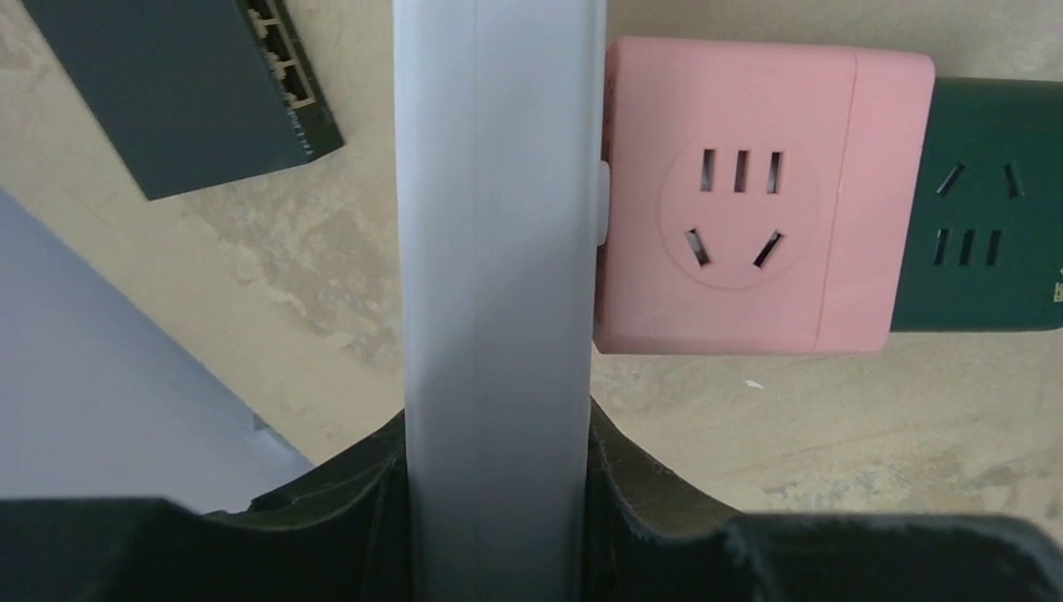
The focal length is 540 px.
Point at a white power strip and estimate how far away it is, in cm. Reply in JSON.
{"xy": [499, 226], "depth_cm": 7.8}
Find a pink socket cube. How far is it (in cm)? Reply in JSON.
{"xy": [752, 195], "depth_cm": 9.8}
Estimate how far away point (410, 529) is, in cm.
8.9
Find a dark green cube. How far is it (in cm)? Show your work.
Pixel: (990, 207)
Opposite edges: (977, 79), (977, 330)
Apparent size = 330 - 79 = 251 px
True size ≈ 5.4 cm
Depth = focal length × true size / apparent size = 540 × 5.4 / 251 = 11.6 cm
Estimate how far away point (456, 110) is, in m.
0.07
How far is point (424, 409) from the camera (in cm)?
8.4
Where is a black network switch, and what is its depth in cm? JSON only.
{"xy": [188, 88], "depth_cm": 20.9}
